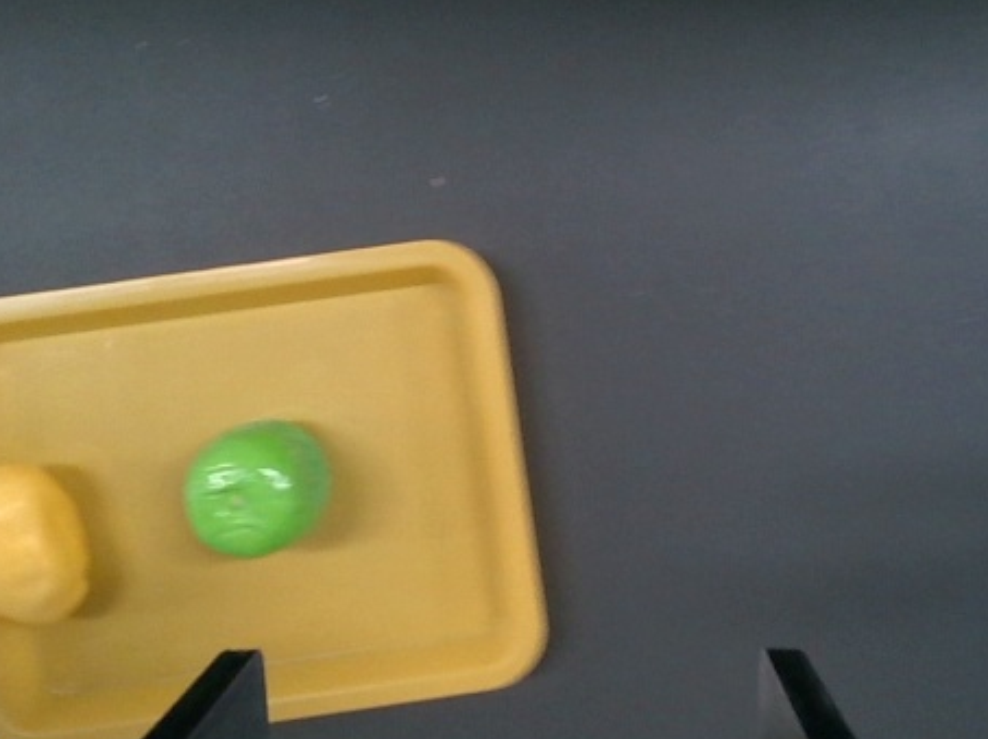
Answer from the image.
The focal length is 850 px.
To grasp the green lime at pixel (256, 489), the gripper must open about eight centimetres.
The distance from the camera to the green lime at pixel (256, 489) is forty-five centimetres.
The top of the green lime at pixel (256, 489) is six centimetres above the table.
